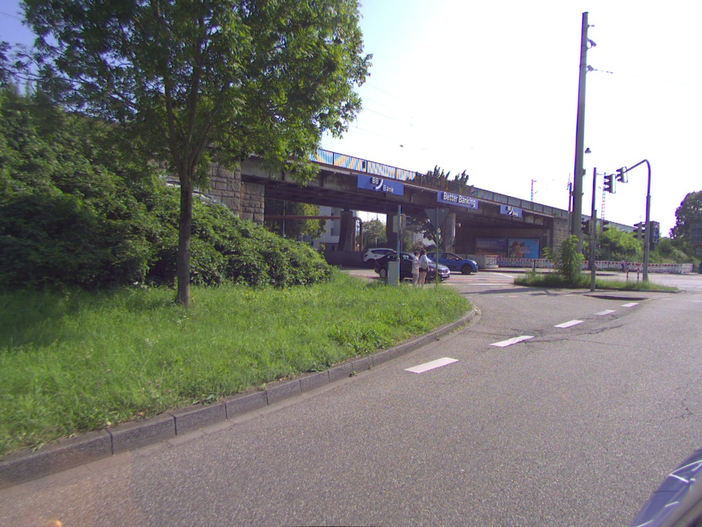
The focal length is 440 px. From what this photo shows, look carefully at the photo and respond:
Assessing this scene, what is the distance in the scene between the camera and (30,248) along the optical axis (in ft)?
26.4

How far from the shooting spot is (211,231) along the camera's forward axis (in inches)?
479

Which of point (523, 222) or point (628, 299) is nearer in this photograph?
point (628, 299)

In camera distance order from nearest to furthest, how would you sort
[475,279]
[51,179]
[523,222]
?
1. [51,179]
2. [475,279]
3. [523,222]

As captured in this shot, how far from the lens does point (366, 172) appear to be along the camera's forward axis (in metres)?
29.9

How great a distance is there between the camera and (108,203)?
1092 cm

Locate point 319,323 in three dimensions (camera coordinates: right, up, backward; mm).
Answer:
(-575, -1032, -7829)

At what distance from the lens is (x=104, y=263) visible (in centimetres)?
898

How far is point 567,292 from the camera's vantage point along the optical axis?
1816cm

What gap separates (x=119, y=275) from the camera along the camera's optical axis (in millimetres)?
8827

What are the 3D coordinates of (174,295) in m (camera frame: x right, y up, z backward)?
(-3.36, -0.58, -8.16)

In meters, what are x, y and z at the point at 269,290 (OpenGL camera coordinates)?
(-2.00, -0.64, -10.58)

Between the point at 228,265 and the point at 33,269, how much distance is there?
14.4 feet

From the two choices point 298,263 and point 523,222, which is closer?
point 298,263

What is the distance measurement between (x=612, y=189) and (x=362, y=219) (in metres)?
31.4

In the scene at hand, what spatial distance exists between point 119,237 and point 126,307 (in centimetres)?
347

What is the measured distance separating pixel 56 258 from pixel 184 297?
8.31 ft

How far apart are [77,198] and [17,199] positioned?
1717mm

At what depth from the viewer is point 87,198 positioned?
10883mm

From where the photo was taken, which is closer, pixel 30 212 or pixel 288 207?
pixel 30 212

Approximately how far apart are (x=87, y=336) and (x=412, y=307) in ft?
20.9

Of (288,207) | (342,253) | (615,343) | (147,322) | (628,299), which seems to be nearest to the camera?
(147,322)

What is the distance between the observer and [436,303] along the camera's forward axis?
10.3m
